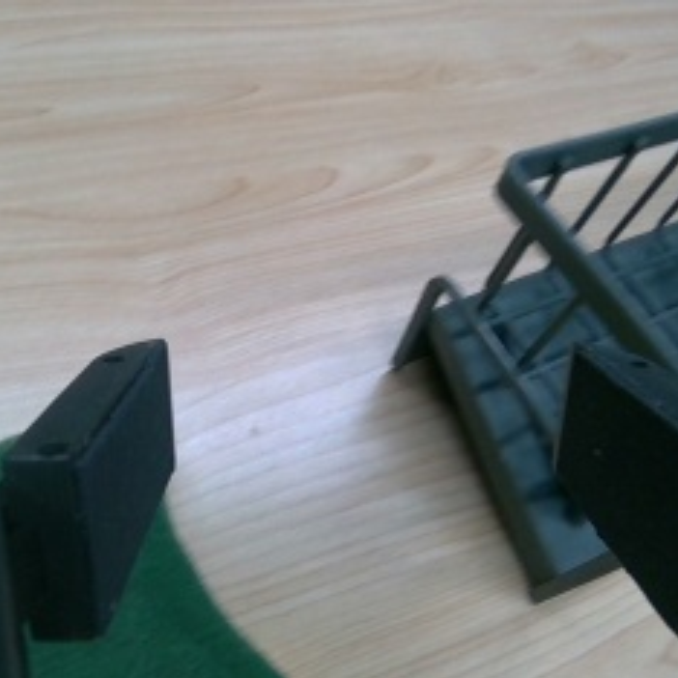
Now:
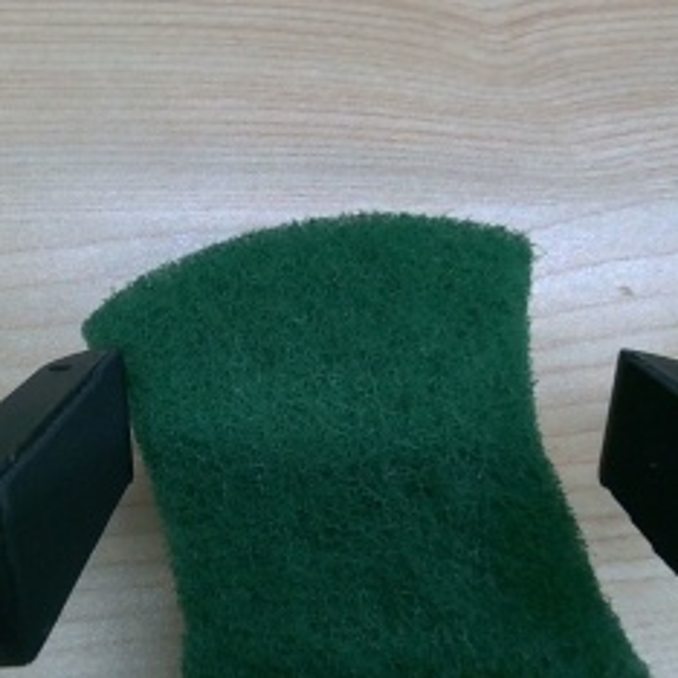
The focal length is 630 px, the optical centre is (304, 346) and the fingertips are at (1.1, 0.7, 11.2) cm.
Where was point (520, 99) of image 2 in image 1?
[174, 326]
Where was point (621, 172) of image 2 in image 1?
[244, 358]
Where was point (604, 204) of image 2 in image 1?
[235, 379]
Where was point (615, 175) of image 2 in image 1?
[241, 360]
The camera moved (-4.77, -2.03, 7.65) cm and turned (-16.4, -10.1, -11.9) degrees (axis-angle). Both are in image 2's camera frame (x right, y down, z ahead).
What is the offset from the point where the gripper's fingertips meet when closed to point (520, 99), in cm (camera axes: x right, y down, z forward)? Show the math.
In image 1: (174, 326)
Lens distortion: small
With the camera's turn undone = (174, 326) rotated by (16.4, 10.1, 11.9) degrees = (309, 126)
Disparity in x = 309 - 520 = -211 px
Pixels from centre = 309 - 304 = 5 px
Depth = (focal length · move right - pixels from centre · move ahead) / disparity = (630 · (-4.77) - 5 · 7.65) / (-211) = (-3005.1 - 38.25) / (-211) = -3043.35 / (-211) = 14.4 cm
Right of the camera = (x - centre x) · depth / focal length = (520 - 304) · 14.4 / 630 = 4.9 cm
Down from the camera = (y - centre y) · depth / focal length = (99 - 346) · 14.4 / 630 = -5.6 cm
From the fingertips = (right, down, depth) - fingertips = (4.9, -5.6, 14.4) - (1.1, 0.7, 11.2) = (3.8, -6.3, 3.2) cm
Between the fingers? no
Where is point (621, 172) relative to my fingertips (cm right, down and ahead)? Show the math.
In image 1: (244, 358)
Lens distortion: small
With the camera's turn undone = (244, 358) rotated by (16.4, 10.1, 11.9) degrees = (373, 173)
Disparity in x = 373 - 621 = -248 px
Pixels from centre = 373 - 304 = 69 px
Depth = (focal length · move right - pixels from centre · move ahead) / disparity = (630 · (-4.77) - 69 · 7.65) / (-248) = (-3005.1 - 527.85) / (-248) = -3532.95 / (-248) = 14.2 cm
Right of the camera = (x - centre x) · depth / focal length = (621 - 304) · 14.2 / 630 = 7.1 cm
Down from the camera = (y - centre y) · depth / focal length = (172 - 346) · 14.2 / 630 = -3.9 cm
From the fingertips = (right, down, depth) - fingertips = (7.1, -3.9, 14.2) - (1.1, 0.7, 11.2) = (6.0, -4.6, 3.0) cm
Between the fingers? no
